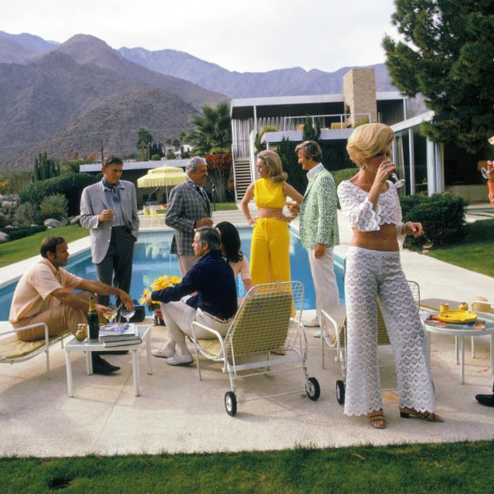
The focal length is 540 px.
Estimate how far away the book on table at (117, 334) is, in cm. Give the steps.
Edges: (98, 338), (140, 335)
Physical size ≈ 32.2 cm
Size in pixels = sqrt((140 - 98)^2 + (338 - 335)^2) = 42 px
Distance from the camera = focal length * physical size / size in pixels = 540 * 32.2 / 42 = 414.0 cm
